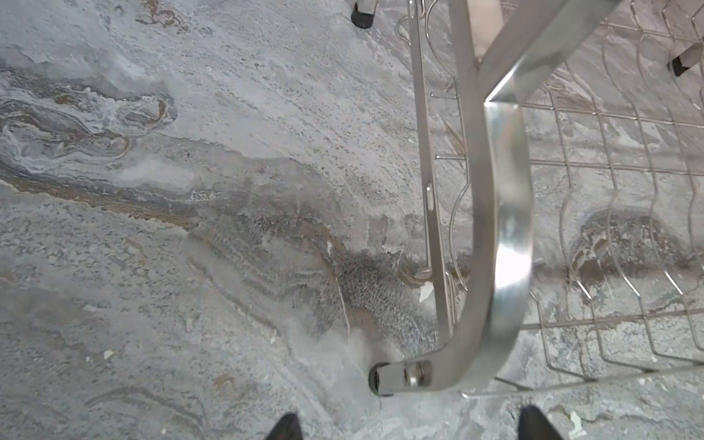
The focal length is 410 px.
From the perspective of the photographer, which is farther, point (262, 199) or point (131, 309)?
point (262, 199)

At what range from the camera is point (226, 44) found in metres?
0.267

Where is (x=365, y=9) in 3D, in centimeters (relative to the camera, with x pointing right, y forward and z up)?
(1.0, 27.8, 13.6)

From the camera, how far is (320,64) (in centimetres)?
27.7

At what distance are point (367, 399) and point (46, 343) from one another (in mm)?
148

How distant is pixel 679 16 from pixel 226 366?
1.689 feet

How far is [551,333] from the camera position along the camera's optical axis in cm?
25.1

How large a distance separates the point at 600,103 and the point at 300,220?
268mm

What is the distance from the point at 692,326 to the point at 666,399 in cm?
5.9

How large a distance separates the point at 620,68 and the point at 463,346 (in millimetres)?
350

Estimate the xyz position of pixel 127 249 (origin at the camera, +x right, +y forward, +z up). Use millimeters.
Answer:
(-109, 223, -13)

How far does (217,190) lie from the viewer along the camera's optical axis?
0.786 feet

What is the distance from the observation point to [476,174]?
104 millimetres

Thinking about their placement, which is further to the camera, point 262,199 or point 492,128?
point 262,199

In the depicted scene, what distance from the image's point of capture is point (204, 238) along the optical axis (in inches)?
9.11

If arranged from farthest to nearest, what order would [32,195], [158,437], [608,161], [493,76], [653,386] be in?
1. [608,161]
2. [653,386]
3. [32,195]
4. [158,437]
5. [493,76]

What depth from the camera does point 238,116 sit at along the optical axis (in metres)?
0.255

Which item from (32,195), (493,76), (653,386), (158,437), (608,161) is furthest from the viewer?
(608,161)

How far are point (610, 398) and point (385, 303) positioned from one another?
15.6 cm

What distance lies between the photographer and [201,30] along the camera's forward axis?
26.7cm

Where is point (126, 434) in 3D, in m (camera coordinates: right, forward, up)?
(-0.097, 0.201, -0.087)

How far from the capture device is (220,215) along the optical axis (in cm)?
23.6

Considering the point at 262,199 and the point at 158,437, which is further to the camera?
the point at 262,199
